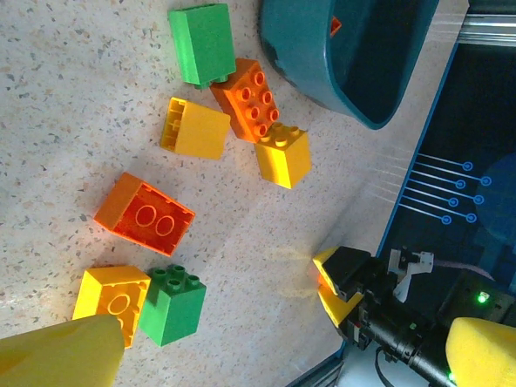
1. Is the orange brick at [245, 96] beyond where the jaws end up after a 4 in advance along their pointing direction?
yes
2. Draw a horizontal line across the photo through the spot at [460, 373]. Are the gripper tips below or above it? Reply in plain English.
In the photo, the gripper tips are above the spot at [460, 373].
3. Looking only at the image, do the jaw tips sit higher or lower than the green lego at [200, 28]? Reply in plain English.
In the image, the jaw tips appear lower than the green lego at [200, 28].
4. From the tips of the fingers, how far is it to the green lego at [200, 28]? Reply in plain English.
Measured from the fingertips, the green lego at [200, 28] is 16.9 cm away.
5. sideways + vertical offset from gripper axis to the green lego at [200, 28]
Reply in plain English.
The in-plane displacement from the gripper axis to the green lego at [200, 28] amounts to 4.7 cm left and 7.7 cm up.
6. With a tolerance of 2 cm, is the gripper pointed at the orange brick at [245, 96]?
no
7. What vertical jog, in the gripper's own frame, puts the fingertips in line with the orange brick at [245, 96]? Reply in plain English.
The up/down move of the end effector in its own frame that lines it up with the orange brick at [245, 96] is 3.7 cm up.
